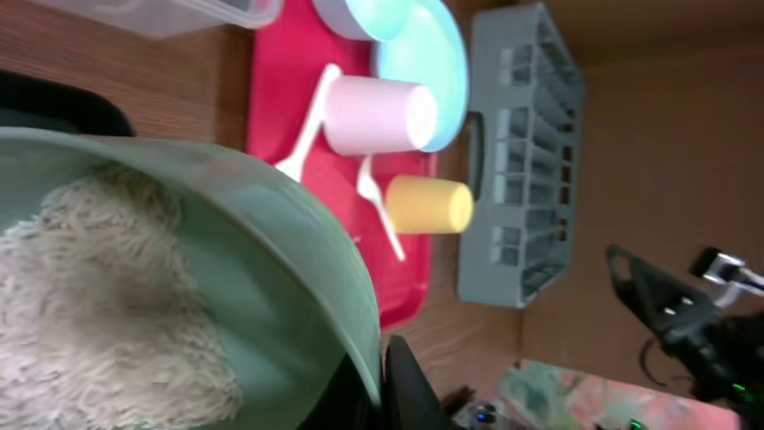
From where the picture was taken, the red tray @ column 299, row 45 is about 13.1 inches away.
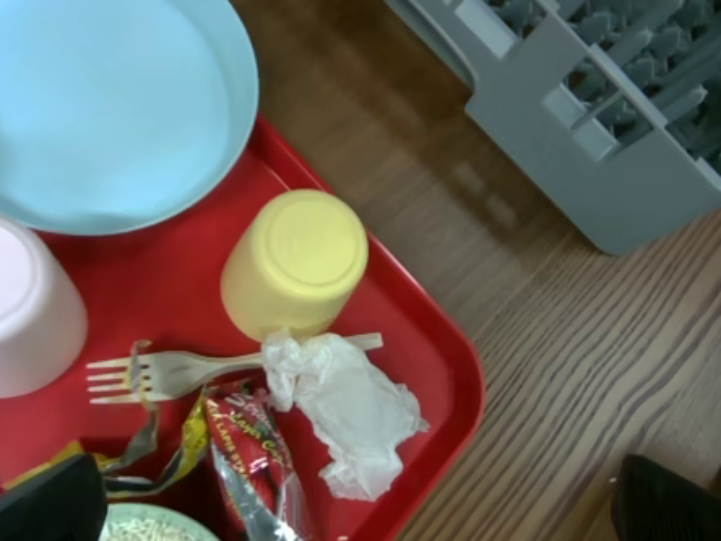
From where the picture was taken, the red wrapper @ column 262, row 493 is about 10.1 inches away.
